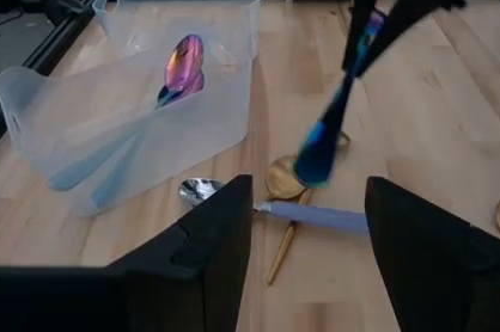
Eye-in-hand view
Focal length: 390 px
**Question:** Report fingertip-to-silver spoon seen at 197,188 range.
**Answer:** 9.0 inches.

